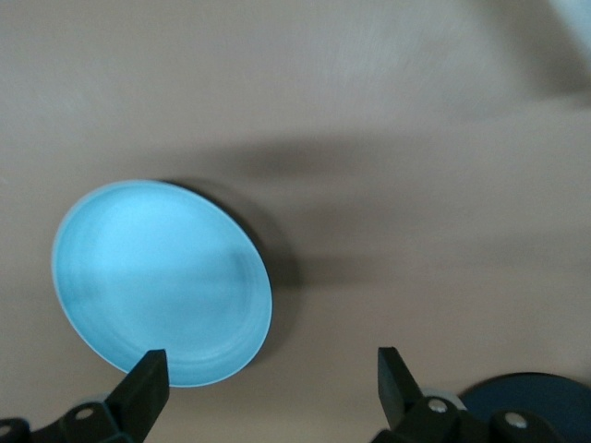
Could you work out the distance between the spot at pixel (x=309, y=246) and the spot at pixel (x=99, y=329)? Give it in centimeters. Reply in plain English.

Going straight from the spot at pixel (x=309, y=246) to the spot at pixel (x=99, y=329) covers 22.6 cm.

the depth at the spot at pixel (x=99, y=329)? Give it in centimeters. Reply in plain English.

The z-distance from the camera to the spot at pixel (x=99, y=329) is 34.8 cm.

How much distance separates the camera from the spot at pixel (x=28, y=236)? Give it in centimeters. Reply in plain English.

Looking through the camera, the spot at pixel (x=28, y=236) is about 34.0 cm away.

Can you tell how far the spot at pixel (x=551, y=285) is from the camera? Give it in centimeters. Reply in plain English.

The camera is separated from the spot at pixel (x=551, y=285) by 28.7 cm.

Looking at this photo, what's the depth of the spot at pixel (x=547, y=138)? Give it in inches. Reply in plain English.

The estimated depth of the spot at pixel (x=547, y=138) from the camera is 10.0 in.

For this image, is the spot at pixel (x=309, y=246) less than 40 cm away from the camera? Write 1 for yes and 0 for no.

1

